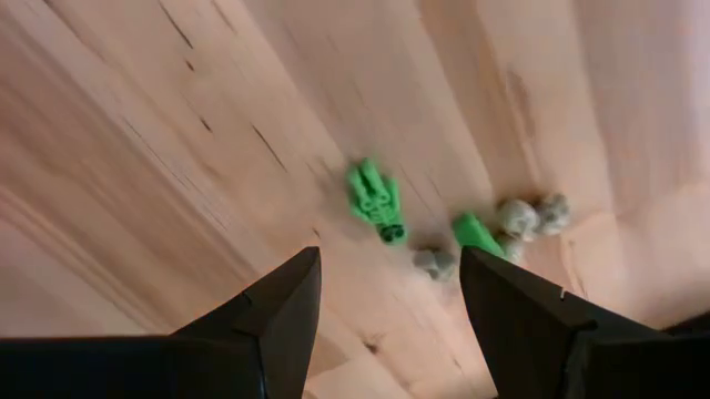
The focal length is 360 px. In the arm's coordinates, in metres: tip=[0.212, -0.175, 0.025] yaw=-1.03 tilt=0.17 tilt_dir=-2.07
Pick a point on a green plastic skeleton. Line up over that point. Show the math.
Green plastic skeleton: pixel (373, 188)
Spot straight below the gripper: (384, 212)
Gap right in the picture ~ -0.004 m
Gap up in the picture ~ 0.007 m
Picture right, in the arm's axes = (cos(yaw), sin(yaw)) = (cos(-1.03), sin(-1.03)) = (0.515, -0.857)
Picture up, in the arm's axes = (-sin(yaw), cos(yaw)) = (0.857, 0.515)
Move = gap right * picture right + gap up * picture up = -0.004 * (0.515, -0.857) + 0.007 * (0.857, 0.515) = (0.004, 0.007) m
Goal = tip + move = (0.212, -0.175) + (0.004, 0.007) = (0.216, -0.168) m
Length of the move = sqrt(0.004**2 + 0.007**2) = 0.008 m
Lined up to begin with (within 0.02 m)? 0.008 < 0.02, so yes
